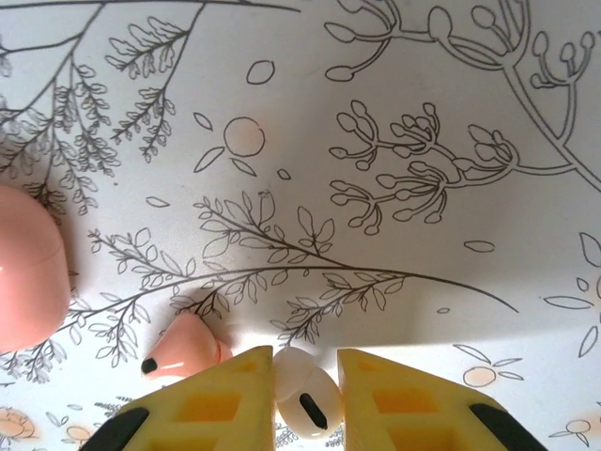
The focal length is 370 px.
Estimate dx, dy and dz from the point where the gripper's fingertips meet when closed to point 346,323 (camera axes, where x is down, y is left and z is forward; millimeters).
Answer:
(-9, -11, 5)

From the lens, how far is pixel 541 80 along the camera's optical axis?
69 mm

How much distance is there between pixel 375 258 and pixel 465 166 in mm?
29

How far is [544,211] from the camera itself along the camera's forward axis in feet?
0.261

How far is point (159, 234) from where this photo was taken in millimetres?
93

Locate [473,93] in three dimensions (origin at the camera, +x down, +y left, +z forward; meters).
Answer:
(-0.026, -0.033, 0.071)

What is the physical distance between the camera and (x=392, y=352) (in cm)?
10.1

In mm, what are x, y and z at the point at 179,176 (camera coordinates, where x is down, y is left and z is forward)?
(-11, 29, 85)

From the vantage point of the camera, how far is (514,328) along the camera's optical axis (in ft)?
0.306

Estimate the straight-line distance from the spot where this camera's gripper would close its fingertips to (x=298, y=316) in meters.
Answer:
0.013

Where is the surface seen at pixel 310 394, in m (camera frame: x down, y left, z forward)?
(0.038, -0.002, 0.083)

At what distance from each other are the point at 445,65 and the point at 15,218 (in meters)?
0.096

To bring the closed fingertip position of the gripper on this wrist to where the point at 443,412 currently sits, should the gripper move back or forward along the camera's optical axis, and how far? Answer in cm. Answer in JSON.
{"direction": "back", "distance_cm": 3.2}

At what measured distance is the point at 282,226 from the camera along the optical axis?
88 millimetres

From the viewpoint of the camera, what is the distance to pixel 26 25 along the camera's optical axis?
2.94 inches

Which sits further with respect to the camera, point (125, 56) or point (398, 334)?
point (398, 334)

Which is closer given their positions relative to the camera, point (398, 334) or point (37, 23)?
point (37, 23)

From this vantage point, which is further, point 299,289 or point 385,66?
point 299,289

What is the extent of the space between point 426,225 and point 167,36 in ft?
0.223

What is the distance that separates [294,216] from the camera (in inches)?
3.41

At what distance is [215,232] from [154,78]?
37 millimetres

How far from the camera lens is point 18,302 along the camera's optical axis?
83 millimetres

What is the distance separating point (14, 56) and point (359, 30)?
0.239 ft

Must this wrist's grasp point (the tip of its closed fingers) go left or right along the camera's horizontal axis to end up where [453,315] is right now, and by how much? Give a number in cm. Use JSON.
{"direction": "right", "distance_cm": 3.7}
